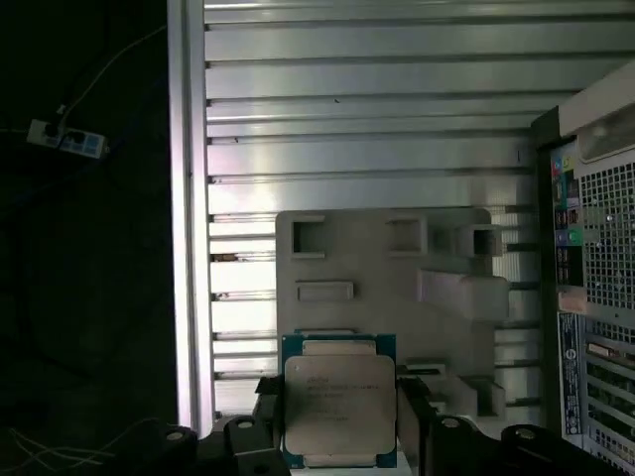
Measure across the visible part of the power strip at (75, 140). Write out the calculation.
True size ≈ 24.5 cm
Edges: (29, 130), (106, 148)
Apparent size = √((106 − 29)² + (148 − 130)²) = 79 px
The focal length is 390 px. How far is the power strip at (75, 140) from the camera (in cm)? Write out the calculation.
Depth = focal length × true size ÷ apparent size = 390 × 24.5 ÷ 79 = 120.9 cm
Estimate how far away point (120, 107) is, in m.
1.22
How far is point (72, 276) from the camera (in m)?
1.19
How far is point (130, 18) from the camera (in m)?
1.23
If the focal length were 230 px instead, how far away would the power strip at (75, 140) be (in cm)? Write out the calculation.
Depth = focal length × true size ÷ apparent size = 230 × 24.5 ÷ 79 = 71.3 cm
